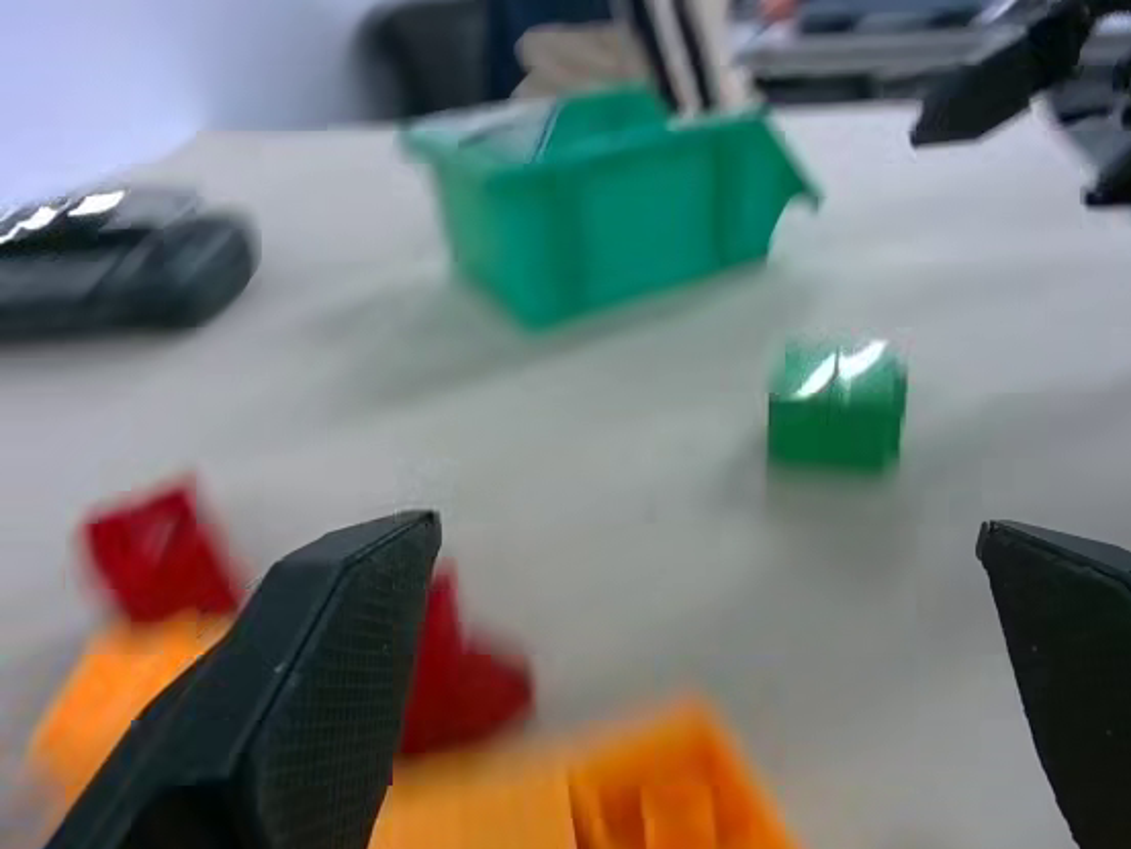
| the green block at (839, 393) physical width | 41mm. |
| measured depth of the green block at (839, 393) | 250mm. |
